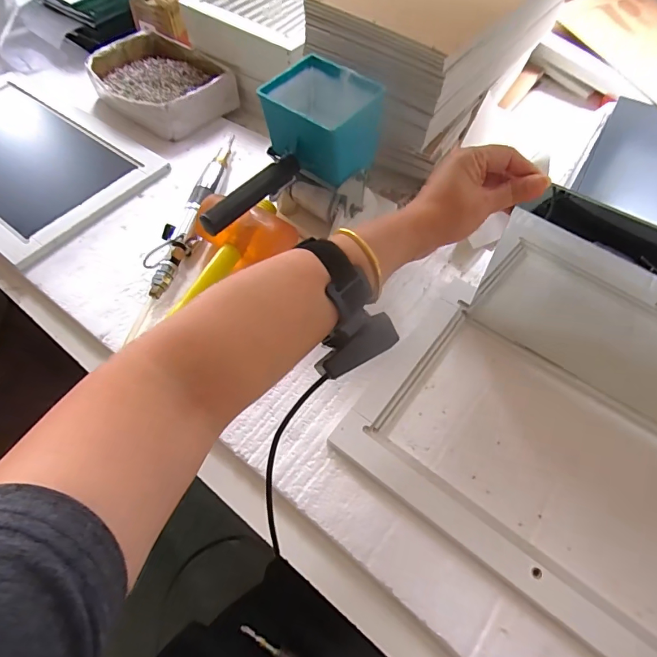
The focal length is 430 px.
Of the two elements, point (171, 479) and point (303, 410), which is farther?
point (303, 410)

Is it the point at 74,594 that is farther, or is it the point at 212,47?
the point at 212,47

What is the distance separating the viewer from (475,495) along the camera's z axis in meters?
0.411

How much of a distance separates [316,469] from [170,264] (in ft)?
1.004

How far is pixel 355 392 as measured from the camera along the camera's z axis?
466 mm

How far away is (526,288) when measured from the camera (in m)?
0.583

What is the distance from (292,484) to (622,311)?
0.474m

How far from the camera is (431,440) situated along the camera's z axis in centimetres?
44.1

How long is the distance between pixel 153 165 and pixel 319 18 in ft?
1.058

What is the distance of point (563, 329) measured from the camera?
0.554m

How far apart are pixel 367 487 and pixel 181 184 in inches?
20.27

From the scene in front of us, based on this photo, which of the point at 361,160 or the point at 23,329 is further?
the point at 23,329

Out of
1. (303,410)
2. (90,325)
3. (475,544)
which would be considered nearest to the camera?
(475,544)

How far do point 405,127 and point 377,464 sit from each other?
404 millimetres

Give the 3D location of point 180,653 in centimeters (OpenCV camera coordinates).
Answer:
(-15.0, 32.9, 43.4)

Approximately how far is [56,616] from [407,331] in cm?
40.8

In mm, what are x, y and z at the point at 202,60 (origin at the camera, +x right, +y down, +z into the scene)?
(-220, -470, 752)

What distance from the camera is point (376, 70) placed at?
51.1cm

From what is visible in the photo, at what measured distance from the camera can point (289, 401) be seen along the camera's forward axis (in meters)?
0.459

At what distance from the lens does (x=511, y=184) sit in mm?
365

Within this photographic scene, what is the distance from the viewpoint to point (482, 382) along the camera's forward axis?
46.6 centimetres

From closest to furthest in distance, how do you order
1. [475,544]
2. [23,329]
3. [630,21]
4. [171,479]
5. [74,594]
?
[74,594] < [171,479] < [475,544] < [23,329] < [630,21]

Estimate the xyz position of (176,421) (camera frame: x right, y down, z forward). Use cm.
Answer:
(-8.3, 5.1, 23.6)
